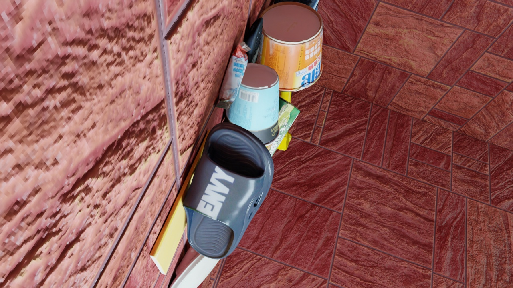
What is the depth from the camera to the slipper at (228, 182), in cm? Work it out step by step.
Edges: (249, 131), (203, 255)
True size across the line of sight ≈ 19.5 cm
Size in the image = √((249 - 203)² + (255 - 131)²) = 132 px
Focal length ≈ 370 px
Distance from the camera = focal length × true size / size in the image = 370 × 19.5 / 132 = 54.7 cm
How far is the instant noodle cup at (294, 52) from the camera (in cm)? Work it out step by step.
Edges: (291, 1), (291, 91)
True size across the line of sight ≈ 17.6 cm
Size in the image = 91 - 1 = 90 px
Distance from the camera = focal length × true size / size in the image = 370 × 17.6 / 90 = 72.4 cm
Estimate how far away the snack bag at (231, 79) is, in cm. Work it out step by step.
Edges: (245, 42), (222, 108)
True size across the line of sight ≈ 10.7 cm
Size in the image = √((245 - 222)² + (108 - 42)²) = 70 px
Distance from the camera = focal length × true size / size in the image = 370 × 10.7 / 70 = 56.6 cm
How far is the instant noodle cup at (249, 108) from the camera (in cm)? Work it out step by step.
Edges: (262, 64), (263, 143)
True size across the line of sight ≈ 13.9 cm
Size in the image = √((263 - 262)² + (143 - 64)²) = 79 px
Distance from the camera = focal length × true size / size in the image = 370 × 13.9 / 79 = 65.1 cm
